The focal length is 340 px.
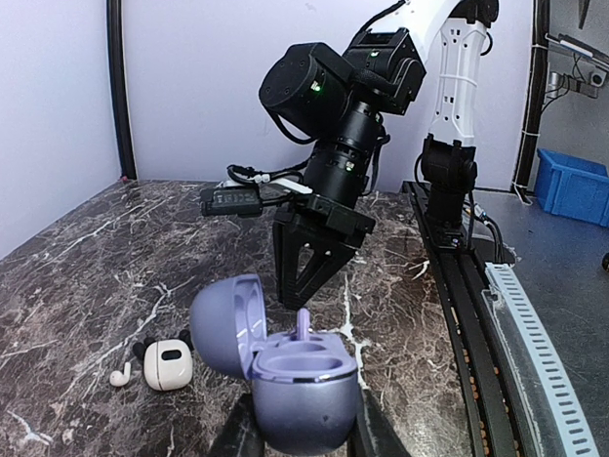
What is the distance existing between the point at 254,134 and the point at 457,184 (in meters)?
0.477

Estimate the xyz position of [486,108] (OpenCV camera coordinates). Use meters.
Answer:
(0.414, -0.270, 0.651)

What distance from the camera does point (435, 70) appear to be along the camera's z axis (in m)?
0.631

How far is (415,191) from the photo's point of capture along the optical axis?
0.698 metres

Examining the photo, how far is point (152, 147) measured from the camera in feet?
2.679

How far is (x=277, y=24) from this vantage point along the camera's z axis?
640mm

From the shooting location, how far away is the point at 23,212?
1.649 feet

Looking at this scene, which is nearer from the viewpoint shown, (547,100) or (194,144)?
(547,100)

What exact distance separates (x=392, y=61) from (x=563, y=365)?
1.167 feet

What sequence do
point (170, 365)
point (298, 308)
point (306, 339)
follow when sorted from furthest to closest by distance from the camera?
1. point (298, 308)
2. point (170, 365)
3. point (306, 339)

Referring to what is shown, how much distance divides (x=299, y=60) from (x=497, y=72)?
0.604 meters

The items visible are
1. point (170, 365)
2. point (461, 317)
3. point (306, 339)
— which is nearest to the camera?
point (306, 339)

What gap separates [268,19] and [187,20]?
0.659 ft

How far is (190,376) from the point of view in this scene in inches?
10.40

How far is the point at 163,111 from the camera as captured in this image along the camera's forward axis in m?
0.766

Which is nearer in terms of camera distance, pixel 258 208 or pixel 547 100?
pixel 258 208

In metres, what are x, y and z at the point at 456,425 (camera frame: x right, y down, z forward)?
(0.127, 0.164, 0.227)

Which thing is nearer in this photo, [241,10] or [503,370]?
[503,370]

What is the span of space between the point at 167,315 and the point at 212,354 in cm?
30.6

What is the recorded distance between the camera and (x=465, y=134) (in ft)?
1.454

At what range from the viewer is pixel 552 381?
0.245 metres

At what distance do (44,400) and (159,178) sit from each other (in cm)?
71.7

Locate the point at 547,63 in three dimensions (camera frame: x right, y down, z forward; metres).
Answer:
(0.544, -0.367, 0.550)
